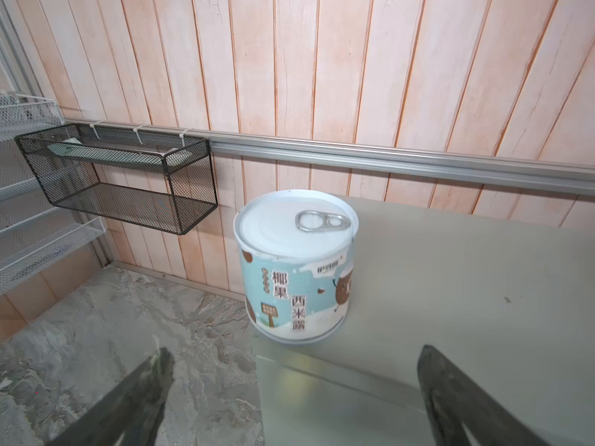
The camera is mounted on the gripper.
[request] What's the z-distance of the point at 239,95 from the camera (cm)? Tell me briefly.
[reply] Its depth is about 44.3cm.
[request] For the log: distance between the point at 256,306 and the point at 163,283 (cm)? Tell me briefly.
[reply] roughly 63.8cm
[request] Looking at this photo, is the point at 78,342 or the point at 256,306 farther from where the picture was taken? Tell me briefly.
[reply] It's the point at 78,342.
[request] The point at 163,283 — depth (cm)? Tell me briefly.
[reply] It's about 67.6cm away.
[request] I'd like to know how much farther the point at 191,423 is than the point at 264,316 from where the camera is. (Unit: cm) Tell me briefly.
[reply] Depth difference is 27.2cm.
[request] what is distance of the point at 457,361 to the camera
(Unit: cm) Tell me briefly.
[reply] About 14.8cm.
